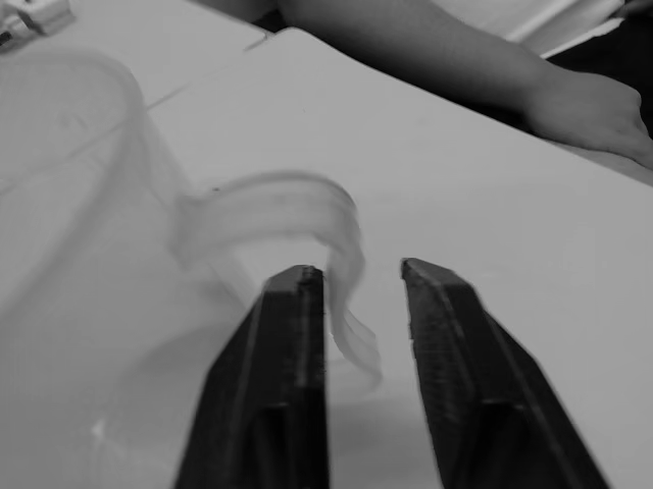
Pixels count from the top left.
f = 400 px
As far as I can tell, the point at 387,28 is 0.346 metres from the camera.
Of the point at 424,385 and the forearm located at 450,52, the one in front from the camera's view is the point at 424,385.
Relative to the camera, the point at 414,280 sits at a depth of 0.087 metres.
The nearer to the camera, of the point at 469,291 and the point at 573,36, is the point at 469,291.
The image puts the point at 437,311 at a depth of 0.073 metres.
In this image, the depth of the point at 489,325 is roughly 0.066 metres.
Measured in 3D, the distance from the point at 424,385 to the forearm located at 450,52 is 0.343 metres.
